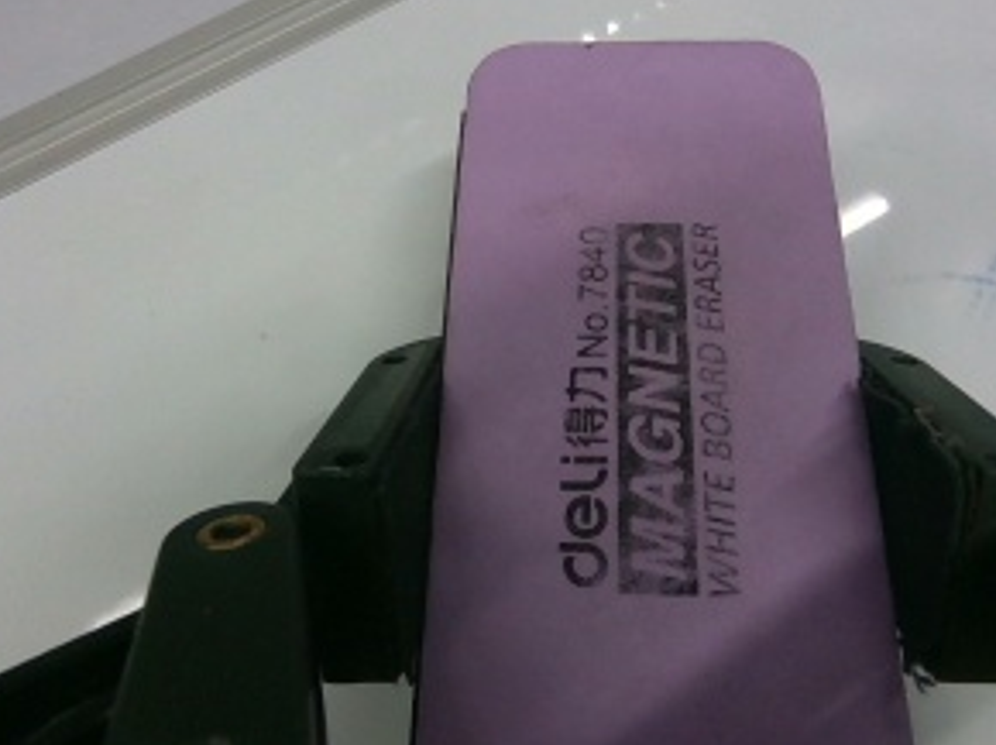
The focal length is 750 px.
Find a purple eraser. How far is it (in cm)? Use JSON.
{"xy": [657, 640], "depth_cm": 7.3}
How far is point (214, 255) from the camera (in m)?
0.14
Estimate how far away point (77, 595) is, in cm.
11.6
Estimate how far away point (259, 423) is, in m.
0.12
